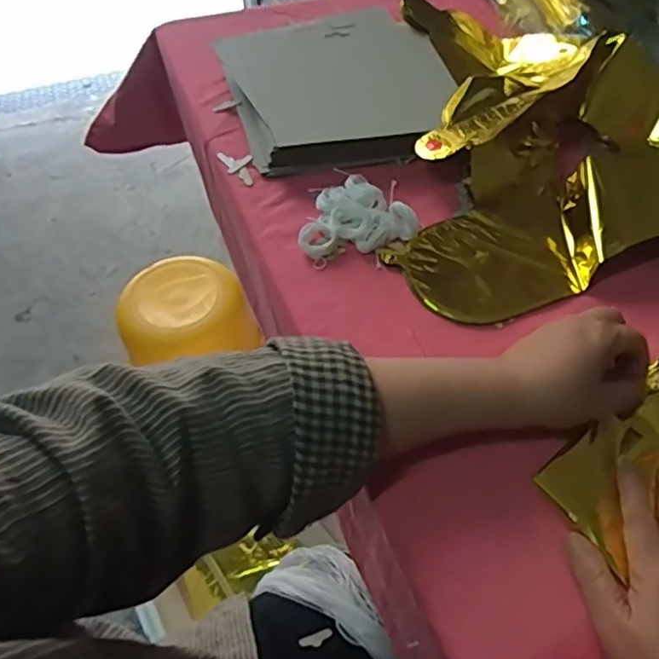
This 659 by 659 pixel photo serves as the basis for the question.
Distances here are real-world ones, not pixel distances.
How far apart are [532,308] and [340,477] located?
8.76 inches

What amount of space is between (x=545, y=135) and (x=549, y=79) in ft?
0.168

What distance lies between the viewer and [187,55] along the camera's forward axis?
0.613m

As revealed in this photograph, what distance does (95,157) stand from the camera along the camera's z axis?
1.639m

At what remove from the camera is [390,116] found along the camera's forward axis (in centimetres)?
59.5

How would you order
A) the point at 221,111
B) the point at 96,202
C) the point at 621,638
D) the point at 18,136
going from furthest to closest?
1. the point at 18,136
2. the point at 96,202
3. the point at 221,111
4. the point at 621,638

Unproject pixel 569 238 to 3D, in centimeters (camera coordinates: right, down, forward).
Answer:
(21.4, -8.1, 50.6)

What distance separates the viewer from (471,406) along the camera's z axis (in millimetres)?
361

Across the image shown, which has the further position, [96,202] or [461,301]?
[96,202]

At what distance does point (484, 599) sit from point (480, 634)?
0.018m

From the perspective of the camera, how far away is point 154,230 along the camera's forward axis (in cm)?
151.8

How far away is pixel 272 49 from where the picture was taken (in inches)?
23.30

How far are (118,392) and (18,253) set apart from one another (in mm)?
1326

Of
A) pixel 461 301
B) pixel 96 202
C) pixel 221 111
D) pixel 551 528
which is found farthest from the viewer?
pixel 96 202

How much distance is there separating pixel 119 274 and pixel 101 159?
36.7 cm

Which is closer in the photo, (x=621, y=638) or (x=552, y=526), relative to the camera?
(x=621, y=638)

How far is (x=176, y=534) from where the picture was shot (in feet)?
1.012

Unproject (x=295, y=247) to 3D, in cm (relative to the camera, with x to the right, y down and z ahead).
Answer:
(-2.4, -6.5, 48.3)

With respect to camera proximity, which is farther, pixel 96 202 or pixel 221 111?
pixel 96 202

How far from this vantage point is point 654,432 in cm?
40.0

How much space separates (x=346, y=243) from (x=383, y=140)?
4.50 inches

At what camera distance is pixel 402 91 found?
23.29 inches

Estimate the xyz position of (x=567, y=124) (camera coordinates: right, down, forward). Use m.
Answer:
(0.231, -0.199, 0.548)
